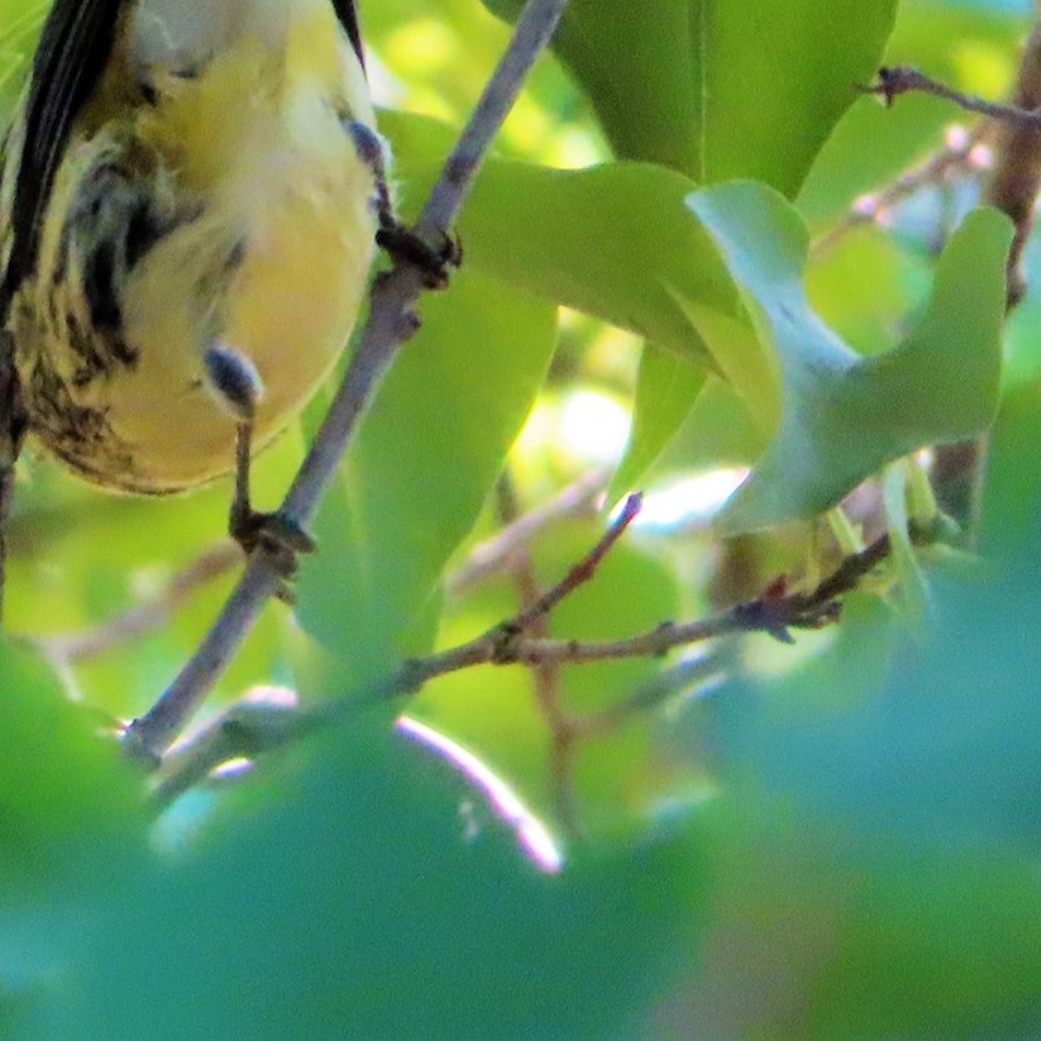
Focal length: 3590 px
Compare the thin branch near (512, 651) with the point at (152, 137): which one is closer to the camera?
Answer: The thin branch near (512, 651)
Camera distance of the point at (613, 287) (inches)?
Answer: 14.7 inches
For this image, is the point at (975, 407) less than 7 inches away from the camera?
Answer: No
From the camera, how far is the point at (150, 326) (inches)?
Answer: 18.6 inches
